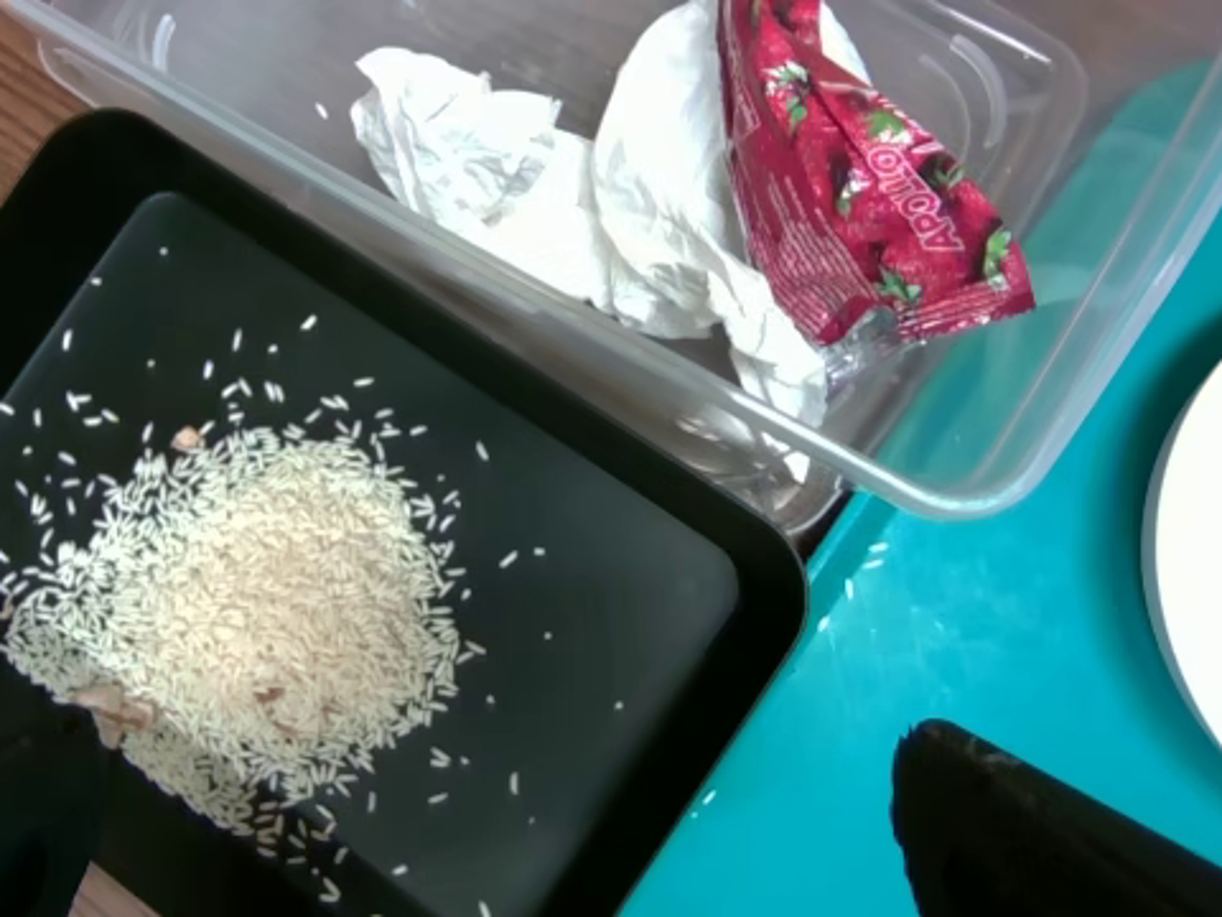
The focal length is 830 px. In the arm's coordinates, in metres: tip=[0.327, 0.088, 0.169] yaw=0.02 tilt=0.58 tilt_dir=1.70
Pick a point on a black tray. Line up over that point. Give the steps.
Black tray: pixel (663, 589)
Spot straight below the gripper: (538, 630)
Gap right in the picture ≈ 0.039 m
Gap up in the picture ≈ 0.014 m
Picture right, in the arm's axes = (cos(yaw), sin(yaw)) = (cos(0.02), sin(0.02)) = (1.000, 0.020)
Picture up, in the arm's axes = (-sin(yaw), cos(yaw)) = (-0.020, 1.000)
Move = gap right × picture right + gap up × picture up = 0.039 × (1.000, 0.020) + 0.014 × (-0.020, 1.000) = (0.039, 0.015) m
Goal = tip + move = (0.327, 0.088) + (0.039, 0.015) = (0.366, 0.103) m
Distance to move = √(0.039² + 0.015²) = 0.042 m
Already lined up (within 0.02 m)? 0.042 ≥ 0.02, so no
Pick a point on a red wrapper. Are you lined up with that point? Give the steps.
Red wrapper: pixel (877, 233)
Spot straight below the gripper: (538, 630)
Gap right in the picture ≈ 0.087 m
Gap up in the picture ≈ 0.106 m
Picture right, in the arm's axes = (cos(yaw), sin(yaw)) = (cos(0.02), sin(0.02)) = (1.000, 0.020)
Picture up, in the arm's axes = (-sin(yaw), cos(yaw)) = (-0.020, 1.000)
Move = gap right × picture right + gap up × picture up = 0.087 × (1.000, 0.020) + 0.106 × (-0.020, 1.000) = (0.085, 0.108) m
Goal = tip + move = (0.327, 0.088) + (0.085, 0.108) = (0.412, 0.196) m
Distance to move = √(0.085² + 0.108²) = 0.137 m
Lined up (within 0.02 m)? 0.137 ≥ 0.02, so no
